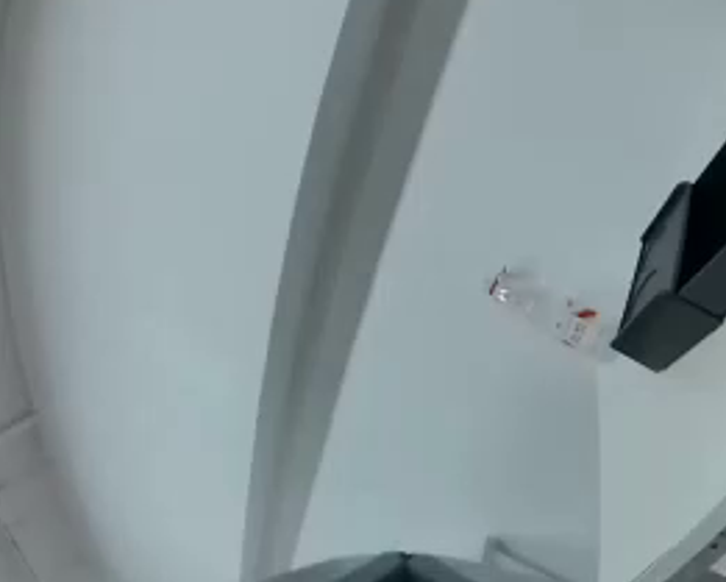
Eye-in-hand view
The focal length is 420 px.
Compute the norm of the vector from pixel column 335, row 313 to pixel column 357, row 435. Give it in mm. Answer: Just about 361 mm.
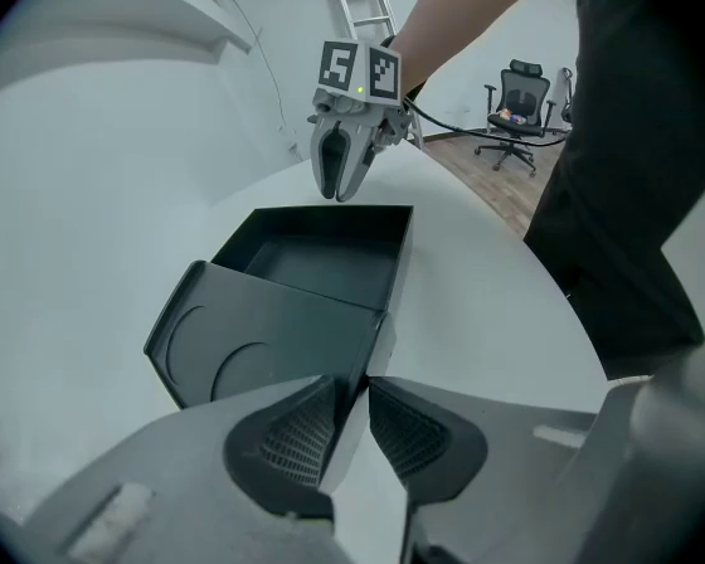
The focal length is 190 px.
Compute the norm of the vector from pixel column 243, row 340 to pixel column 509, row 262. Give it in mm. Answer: Just about 283 mm.
